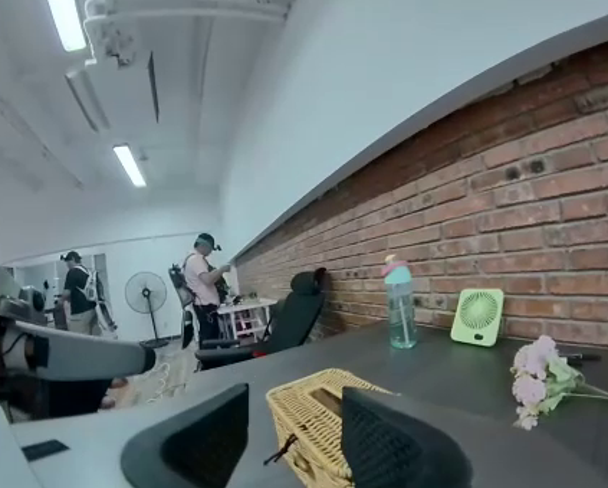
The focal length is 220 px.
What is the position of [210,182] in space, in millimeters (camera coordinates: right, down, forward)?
(-1997, -1381, 4499)

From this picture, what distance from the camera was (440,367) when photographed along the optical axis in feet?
1.322

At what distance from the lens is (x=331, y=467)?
12.3 centimetres

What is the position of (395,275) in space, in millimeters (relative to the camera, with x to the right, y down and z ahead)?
(264, 85, 590)

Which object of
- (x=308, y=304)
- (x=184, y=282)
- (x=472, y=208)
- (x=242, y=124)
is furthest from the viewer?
(x=242, y=124)

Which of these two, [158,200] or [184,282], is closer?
[184,282]

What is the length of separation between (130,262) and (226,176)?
8.481 ft

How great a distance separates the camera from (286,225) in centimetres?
184.4

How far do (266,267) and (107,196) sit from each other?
407.2cm

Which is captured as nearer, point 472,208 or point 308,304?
point 472,208

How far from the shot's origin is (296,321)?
3.840 feet

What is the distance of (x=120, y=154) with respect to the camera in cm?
238.6

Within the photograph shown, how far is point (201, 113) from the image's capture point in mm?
2530

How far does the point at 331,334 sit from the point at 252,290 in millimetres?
2193

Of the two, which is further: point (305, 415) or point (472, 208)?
point (472, 208)

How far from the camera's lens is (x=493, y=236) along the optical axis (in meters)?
0.518

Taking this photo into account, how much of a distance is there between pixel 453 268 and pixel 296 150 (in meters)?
1.046

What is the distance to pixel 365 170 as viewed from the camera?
0.985 metres

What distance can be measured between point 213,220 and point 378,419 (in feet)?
15.859

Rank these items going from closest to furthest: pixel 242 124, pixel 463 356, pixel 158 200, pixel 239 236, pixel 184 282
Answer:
pixel 463 356, pixel 184 282, pixel 242 124, pixel 239 236, pixel 158 200

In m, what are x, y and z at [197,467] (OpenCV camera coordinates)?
(-0.034, 0.069, 0.042)

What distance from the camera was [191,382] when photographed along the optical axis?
49.7 centimetres

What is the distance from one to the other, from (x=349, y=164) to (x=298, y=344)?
0.877m
